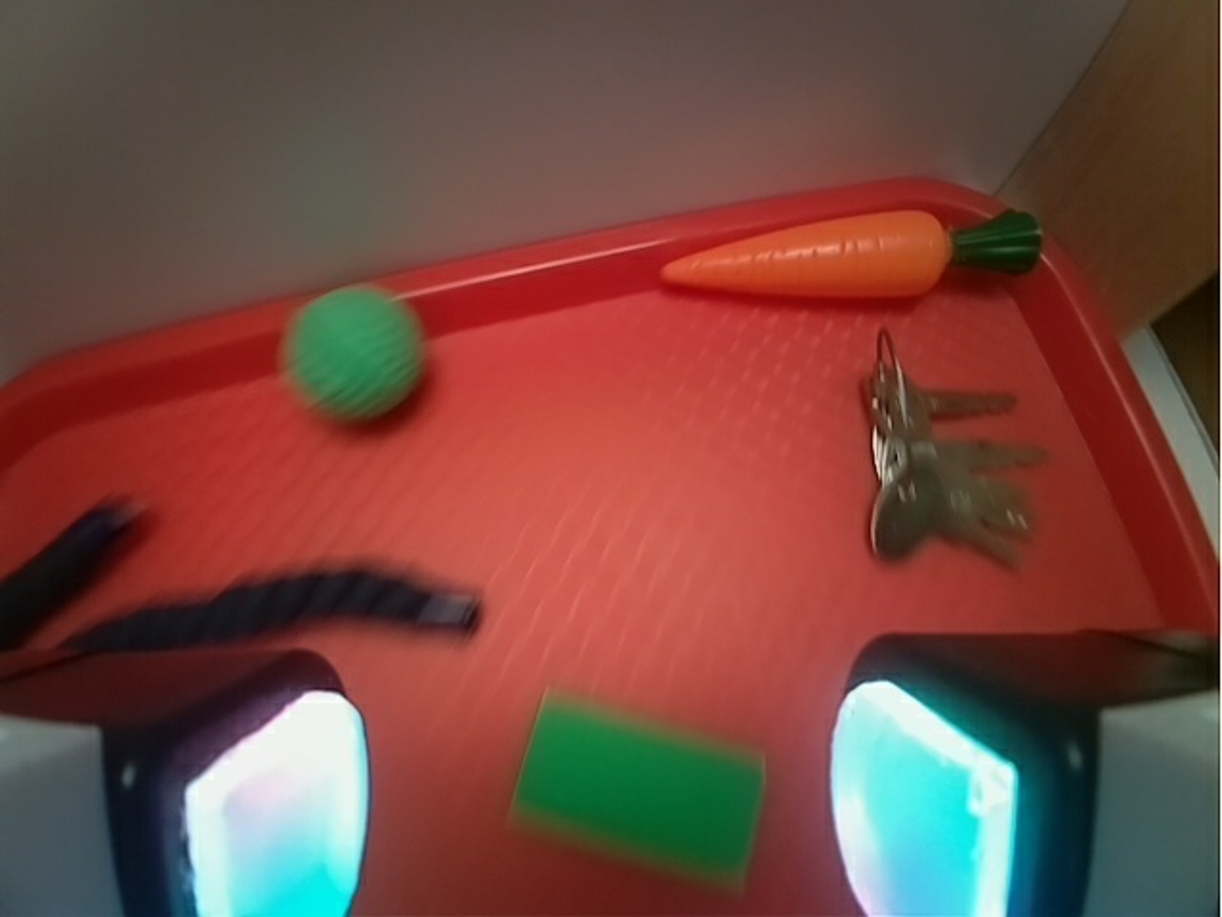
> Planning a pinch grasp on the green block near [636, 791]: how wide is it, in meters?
0.037 m
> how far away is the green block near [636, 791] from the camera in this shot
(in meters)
0.164 m
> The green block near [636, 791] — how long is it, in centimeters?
6.5 cm
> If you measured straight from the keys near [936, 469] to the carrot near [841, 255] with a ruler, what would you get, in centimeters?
7.5 cm
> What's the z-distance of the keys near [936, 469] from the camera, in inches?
7.7 in
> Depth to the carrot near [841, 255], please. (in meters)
0.202 m
